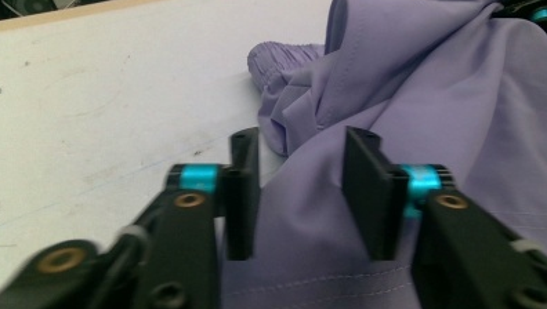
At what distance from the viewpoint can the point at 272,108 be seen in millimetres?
173

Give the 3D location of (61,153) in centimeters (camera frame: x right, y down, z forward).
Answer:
(-11.6, 0.0, 16.4)

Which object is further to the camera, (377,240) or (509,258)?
(377,240)

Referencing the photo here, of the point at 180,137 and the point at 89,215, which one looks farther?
the point at 180,137

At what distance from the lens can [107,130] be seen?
177 millimetres

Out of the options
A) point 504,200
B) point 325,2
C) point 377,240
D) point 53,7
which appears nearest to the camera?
point 377,240

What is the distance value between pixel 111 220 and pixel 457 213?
0.14 metres

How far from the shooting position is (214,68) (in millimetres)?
221

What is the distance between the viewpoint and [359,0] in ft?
0.42

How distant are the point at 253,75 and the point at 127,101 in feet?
0.27

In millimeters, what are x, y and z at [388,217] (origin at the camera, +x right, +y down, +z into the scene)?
(31, 17, 79)

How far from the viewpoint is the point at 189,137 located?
174mm

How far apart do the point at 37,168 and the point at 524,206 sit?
239 mm

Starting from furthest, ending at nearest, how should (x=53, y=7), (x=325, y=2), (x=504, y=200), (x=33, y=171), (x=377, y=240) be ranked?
(x=53, y=7) → (x=325, y=2) → (x=33, y=171) → (x=504, y=200) → (x=377, y=240)

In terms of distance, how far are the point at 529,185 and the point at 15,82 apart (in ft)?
1.01

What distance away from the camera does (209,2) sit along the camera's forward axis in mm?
299

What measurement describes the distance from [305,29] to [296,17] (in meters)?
0.03

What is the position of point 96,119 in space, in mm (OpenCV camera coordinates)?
(-108, -22, 183)

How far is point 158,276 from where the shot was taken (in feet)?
0.17

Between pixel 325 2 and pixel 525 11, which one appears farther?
pixel 325 2

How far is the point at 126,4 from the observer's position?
290 millimetres

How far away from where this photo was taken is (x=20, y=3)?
1.18 m
